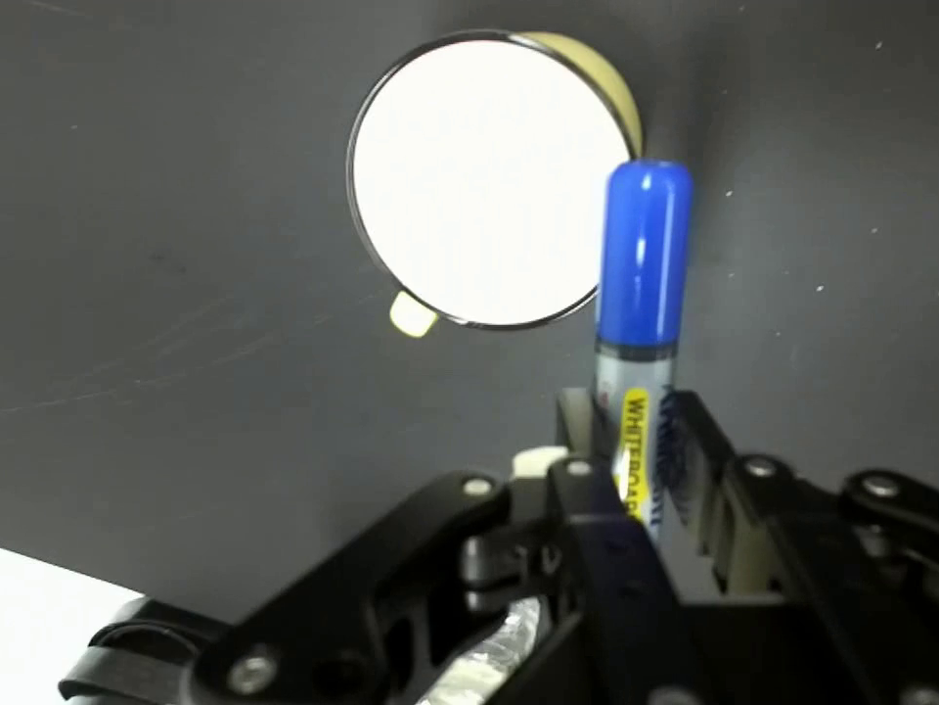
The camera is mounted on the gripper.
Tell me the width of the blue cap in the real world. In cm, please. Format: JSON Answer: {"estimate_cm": 1.7}
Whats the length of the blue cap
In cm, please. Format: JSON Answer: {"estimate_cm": 3.7}
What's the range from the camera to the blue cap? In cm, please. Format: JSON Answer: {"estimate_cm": 14.1}
